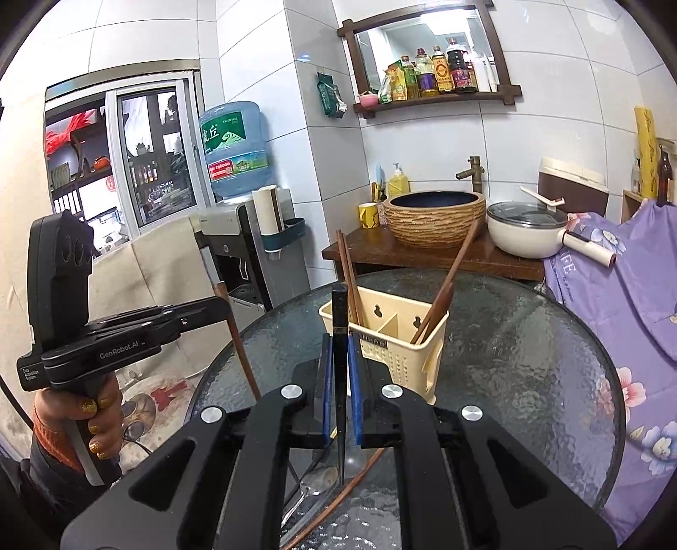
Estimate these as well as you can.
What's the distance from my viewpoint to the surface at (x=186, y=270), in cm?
I'd say 102.9 cm.
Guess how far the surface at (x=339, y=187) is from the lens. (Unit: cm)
Maybe 106.9 cm.
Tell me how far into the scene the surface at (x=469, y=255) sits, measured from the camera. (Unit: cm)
73.0 cm.
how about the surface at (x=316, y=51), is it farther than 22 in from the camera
yes
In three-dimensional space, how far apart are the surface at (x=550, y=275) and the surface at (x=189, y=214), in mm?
Close to 1409 mm.
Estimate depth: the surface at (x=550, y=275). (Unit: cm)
The camera is 55.0 cm from the surface at (x=550, y=275).
